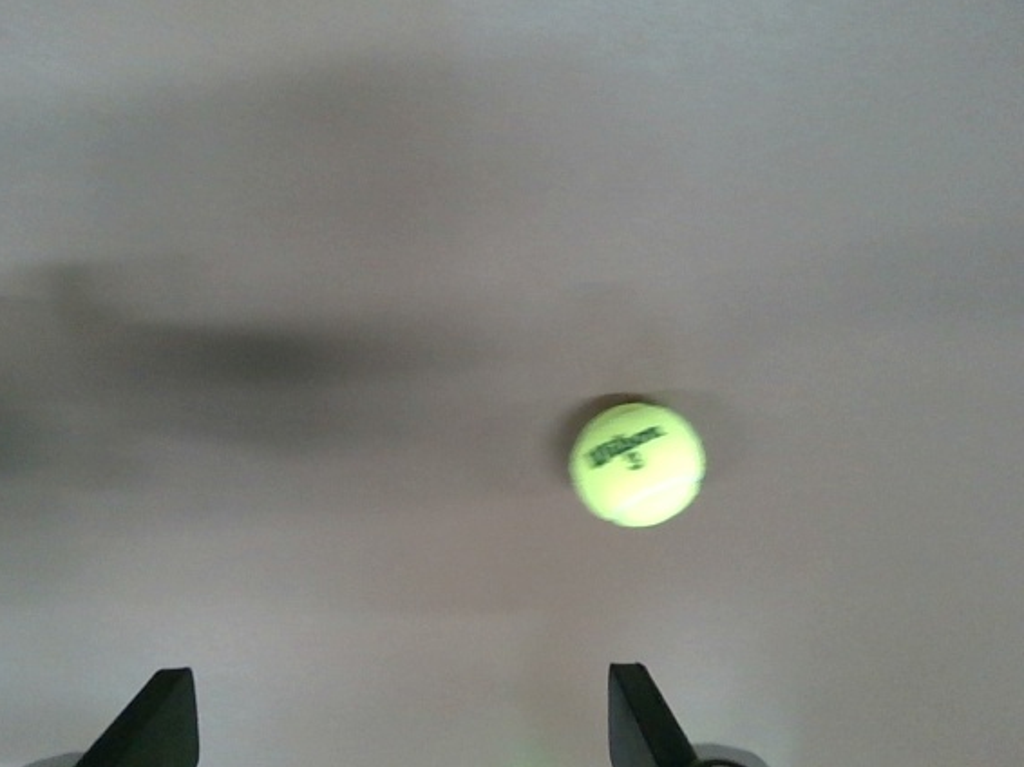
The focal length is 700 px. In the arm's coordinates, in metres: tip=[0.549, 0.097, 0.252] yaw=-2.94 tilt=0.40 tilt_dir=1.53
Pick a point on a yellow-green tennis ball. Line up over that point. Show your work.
Yellow-green tennis ball: at (635, 460)
Spot straight below the gripper: (470, 308)
Offset right in the picture ≈ 0.090 m
Offset up in the picture ≈ -0.061 m
Picture right, in the arm's axes = (cos(yaw), sin(yaw)) = (cos(-2.94), sin(-2.94)) = (-0.980, -0.200)
Picture up, in the arm's axes = (-sin(yaw), cos(yaw)) = (0.200, -0.980)
Move = offset right · picture right + offset up · picture up = 0.090 · (-0.980, -0.200) + (-0.061) · (0.200, -0.980) = (-0.100, 0.042) m
Goal = tip + move = (0.549, 0.097) + (-0.100, 0.042) = (0.449, 0.139) m
Distance to move = √((-0.100)² + 0.042²) = 0.108 m
Lined up to begin with (within 0.02 m)? 0.108 ≥ 0.02, so no
